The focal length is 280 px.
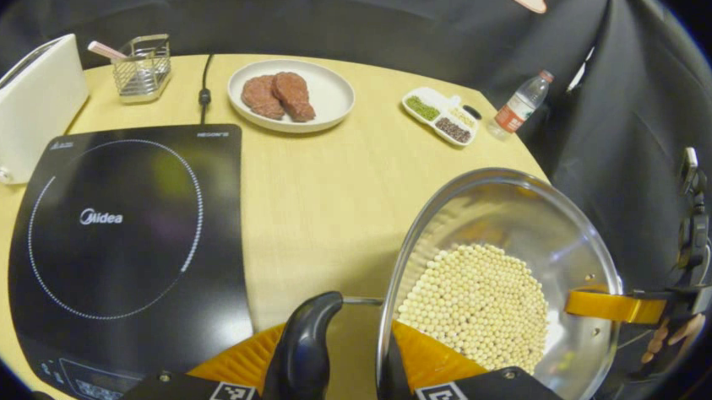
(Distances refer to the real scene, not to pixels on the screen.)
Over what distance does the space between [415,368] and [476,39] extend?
2.796 ft

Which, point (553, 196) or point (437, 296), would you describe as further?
point (553, 196)

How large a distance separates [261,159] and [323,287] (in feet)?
0.646

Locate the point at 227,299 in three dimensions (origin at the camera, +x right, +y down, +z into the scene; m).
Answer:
(-0.099, 0.089, 0.180)

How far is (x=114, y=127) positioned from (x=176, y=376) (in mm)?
431

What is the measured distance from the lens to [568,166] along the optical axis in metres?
0.701

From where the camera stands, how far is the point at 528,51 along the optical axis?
2.107ft

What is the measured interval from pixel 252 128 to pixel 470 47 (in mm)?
673

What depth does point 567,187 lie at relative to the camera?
74.0cm

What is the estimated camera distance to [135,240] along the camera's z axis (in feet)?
0.564

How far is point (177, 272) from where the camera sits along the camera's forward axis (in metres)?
0.175

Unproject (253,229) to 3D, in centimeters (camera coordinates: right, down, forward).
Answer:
(-10.8, 3.7, 27.2)

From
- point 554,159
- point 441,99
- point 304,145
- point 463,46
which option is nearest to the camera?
point 304,145

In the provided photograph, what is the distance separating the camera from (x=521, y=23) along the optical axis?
1.764ft

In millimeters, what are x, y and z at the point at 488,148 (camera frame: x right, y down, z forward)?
(289, -124, 527)

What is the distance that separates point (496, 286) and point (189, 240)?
0.882 feet

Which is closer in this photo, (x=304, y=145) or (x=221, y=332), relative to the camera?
(x=221, y=332)

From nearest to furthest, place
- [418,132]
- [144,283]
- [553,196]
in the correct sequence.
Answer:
[144,283] < [553,196] < [418,132]

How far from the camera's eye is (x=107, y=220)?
167 mm

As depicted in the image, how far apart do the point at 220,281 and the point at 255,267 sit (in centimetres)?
6.2

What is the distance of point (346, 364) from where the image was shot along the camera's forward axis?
21.1 cm

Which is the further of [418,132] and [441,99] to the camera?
[441,99]

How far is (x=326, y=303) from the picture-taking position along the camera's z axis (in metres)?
0.107
